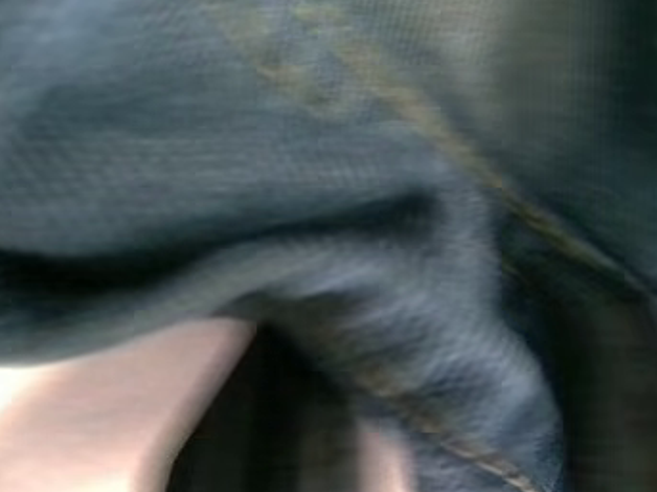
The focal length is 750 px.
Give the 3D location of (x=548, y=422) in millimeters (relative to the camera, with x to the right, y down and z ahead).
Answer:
(23, 18, 75)

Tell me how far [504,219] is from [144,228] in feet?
0.125

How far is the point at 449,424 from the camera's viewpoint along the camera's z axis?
0.073 m

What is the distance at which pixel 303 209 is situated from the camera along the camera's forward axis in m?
0.070

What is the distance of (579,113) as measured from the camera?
81 millimetres

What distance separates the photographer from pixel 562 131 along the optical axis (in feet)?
0.267

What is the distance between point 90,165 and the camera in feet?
0.208

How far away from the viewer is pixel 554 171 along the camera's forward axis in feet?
0.270

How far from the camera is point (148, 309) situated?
0.068 m

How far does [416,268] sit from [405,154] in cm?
1.2

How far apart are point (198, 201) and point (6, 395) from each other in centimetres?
3.1

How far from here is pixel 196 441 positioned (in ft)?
0.205

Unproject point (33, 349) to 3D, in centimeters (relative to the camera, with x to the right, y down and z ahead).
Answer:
(-2.7, 0.9, 7.0)

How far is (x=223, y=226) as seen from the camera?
0.223ft

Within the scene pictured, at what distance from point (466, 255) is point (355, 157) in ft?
0.048

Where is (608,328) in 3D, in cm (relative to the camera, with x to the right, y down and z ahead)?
(2.8, 0.8, 7.3)

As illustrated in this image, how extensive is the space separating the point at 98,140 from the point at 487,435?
1.80 inches
